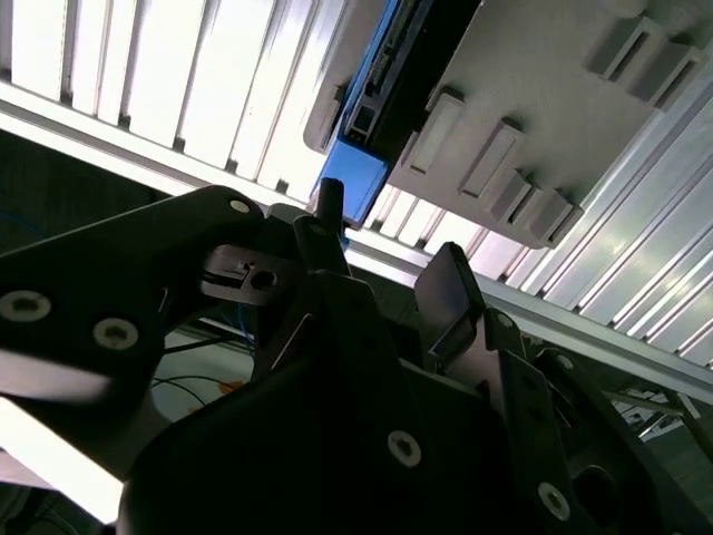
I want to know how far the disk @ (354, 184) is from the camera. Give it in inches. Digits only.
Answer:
6.5
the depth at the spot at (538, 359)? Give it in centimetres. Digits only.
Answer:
11.7
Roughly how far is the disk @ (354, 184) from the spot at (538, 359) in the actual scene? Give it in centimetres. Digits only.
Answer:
8.8
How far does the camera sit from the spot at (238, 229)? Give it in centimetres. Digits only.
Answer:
10.3
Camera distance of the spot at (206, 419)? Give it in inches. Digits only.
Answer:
2.5
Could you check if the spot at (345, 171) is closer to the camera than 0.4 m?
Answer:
yes
